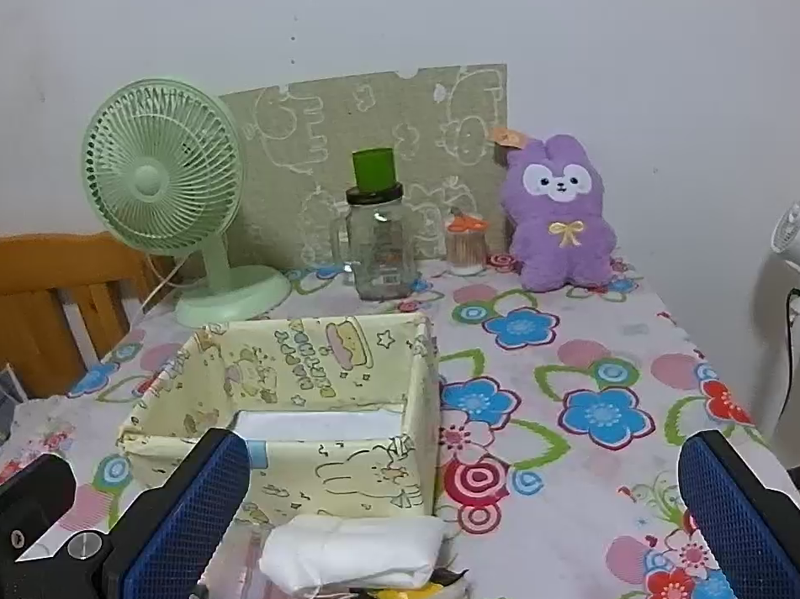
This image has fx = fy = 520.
To stop the purple plush bunny near (553, 186) from being pushed sideways into the green desk fan near (161, 144), which side of the purple plush bunny near (553, 186) should a stopper go on, left or right, as the camera sees it? -> left
Which way should the wrist camera pan, right or left, to push the purple plush bunny near (553, 186) out of the image soonest? -> left
Dragging the green desk fan near (161, 144) to the right in the image: toward the centre or away from the centre? -> toward the centre
